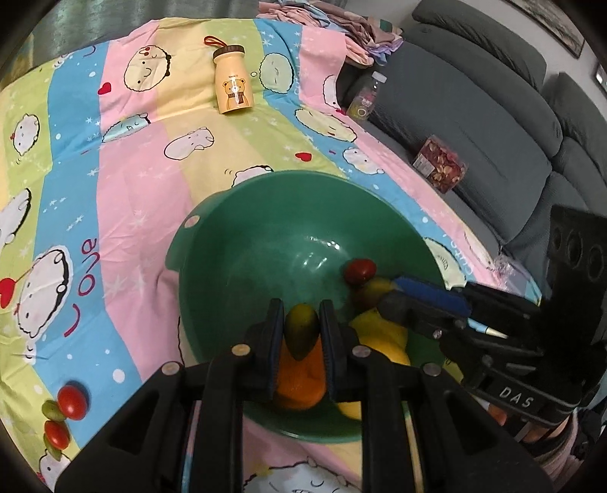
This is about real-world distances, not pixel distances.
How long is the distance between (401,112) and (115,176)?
0.658 m

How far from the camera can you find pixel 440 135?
0.479m

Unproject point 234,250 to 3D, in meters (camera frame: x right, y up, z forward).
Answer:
(-0.060, -0.002, 0.195)

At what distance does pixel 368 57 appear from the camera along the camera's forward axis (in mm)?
462

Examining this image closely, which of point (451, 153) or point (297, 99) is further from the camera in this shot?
point (297, 99)

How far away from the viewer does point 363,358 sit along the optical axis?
0.072 meters

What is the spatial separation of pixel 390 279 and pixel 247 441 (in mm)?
200

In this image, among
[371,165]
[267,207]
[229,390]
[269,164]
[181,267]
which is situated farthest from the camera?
[371,165]

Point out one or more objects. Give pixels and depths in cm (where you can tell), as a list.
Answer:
- clear bottle [364,97]
- snack box [440,165]: 46.2 cm
- grey sofa [474,125]: 44.1 cm
- yellow bear bottle [231,85]: 32.8 cm
- green olive-like fruit [302,332]: 10.7 cm
- green bowl [243,243]: 20.1 cm

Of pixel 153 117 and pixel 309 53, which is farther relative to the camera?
pixel 309 53

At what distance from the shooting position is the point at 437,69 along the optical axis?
1.533 ft

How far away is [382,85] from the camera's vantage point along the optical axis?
1.664 feet

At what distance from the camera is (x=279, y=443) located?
0.381ft

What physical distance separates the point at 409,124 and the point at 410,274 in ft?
1.688

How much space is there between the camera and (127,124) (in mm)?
295

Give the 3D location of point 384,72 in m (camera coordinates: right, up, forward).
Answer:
(0.231, 0.508, 0.503)

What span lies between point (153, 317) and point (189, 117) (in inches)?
14.27

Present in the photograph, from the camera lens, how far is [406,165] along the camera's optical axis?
50.0 centimetres
